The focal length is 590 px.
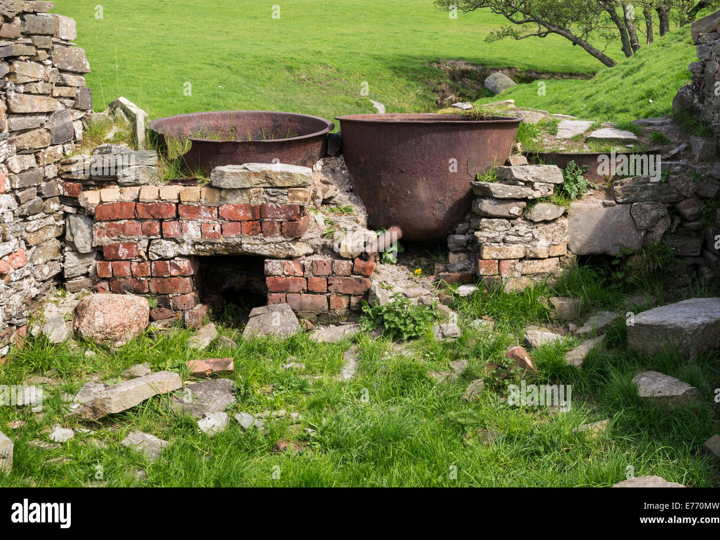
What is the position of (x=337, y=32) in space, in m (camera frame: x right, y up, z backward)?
(-0.80, 8.38, -20.87)

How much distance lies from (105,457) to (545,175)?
147 inches

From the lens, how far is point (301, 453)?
309 cm

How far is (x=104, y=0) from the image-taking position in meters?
22.0

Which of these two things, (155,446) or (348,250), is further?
(348,250)

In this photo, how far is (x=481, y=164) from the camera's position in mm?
4889

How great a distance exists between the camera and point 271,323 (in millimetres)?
4459

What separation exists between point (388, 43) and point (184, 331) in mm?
17658

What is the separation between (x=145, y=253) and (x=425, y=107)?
11.5 m

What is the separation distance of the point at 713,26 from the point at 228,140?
4.55 m

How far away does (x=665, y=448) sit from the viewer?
9.99 feet

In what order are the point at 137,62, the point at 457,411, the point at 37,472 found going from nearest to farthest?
1. the point at 37,472
2. the point at 457,411
3. the point at 137,62

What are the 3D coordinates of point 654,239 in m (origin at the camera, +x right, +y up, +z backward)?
(2.42, 0.25, -4.83)

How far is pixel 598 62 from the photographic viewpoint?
20068 millimetres

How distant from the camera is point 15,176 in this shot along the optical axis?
4159 mm

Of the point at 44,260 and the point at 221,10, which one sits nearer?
the point at 44,260

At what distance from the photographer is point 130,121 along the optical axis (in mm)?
5190

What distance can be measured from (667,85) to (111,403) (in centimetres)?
714

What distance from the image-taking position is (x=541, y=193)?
476 cm

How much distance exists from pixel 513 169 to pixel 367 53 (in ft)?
47.0

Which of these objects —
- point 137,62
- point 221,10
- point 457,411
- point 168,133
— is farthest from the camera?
point 221,10

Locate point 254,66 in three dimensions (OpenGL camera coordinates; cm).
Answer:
(-271, 522, -1516)

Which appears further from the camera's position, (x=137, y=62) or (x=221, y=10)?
(x=221, y=10)
